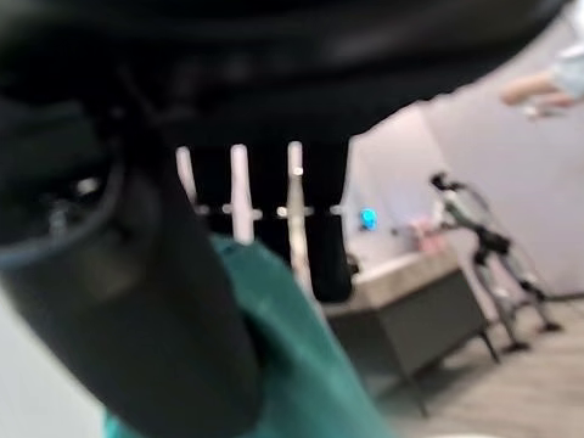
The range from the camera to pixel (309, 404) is 87 mm.
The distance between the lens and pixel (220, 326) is 66 mm.
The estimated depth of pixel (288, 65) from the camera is 53 mm.
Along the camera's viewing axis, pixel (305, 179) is 128 mm out.
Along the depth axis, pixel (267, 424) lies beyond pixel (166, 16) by 44 mm.
